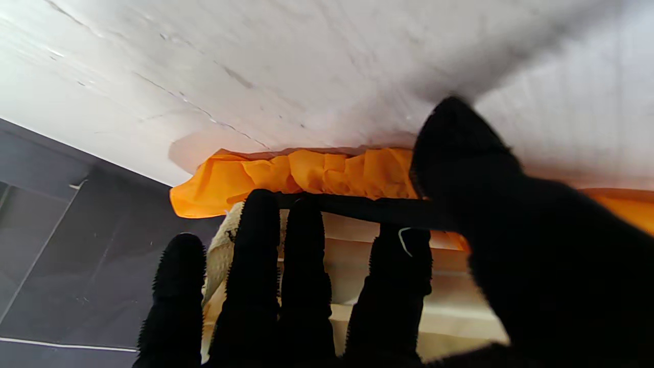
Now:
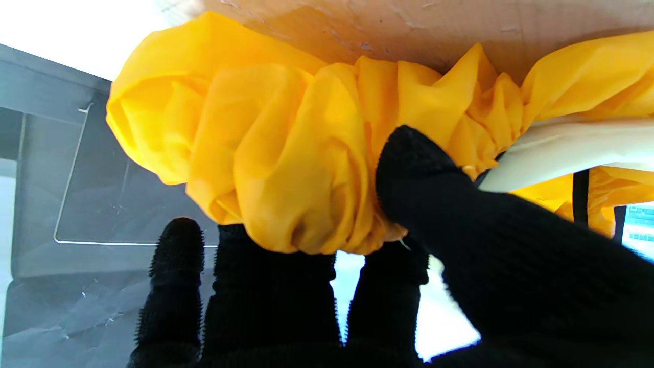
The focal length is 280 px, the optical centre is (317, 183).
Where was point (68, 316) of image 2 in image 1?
out of view
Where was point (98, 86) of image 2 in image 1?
[98, 164]
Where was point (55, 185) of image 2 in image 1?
[17, 267]
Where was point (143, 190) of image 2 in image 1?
[117, 280]
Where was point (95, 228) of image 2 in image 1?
[47, 322]
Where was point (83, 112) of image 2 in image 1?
[74, 188]
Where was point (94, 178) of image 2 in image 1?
[65, 262]
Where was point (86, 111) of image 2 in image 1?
[77, 187]
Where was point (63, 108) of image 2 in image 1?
[54, 183]
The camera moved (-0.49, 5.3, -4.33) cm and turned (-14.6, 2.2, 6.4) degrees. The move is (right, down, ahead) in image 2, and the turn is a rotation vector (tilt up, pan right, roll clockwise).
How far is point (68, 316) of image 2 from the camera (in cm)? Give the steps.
In image 1: out of view, so can't triangulate
Depth by eye: about 37.4 cm
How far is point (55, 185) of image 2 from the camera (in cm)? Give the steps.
In image 1: (17, 267)
Lens distortion: too large to triangulate
Depth by eye: about 36.9 cm
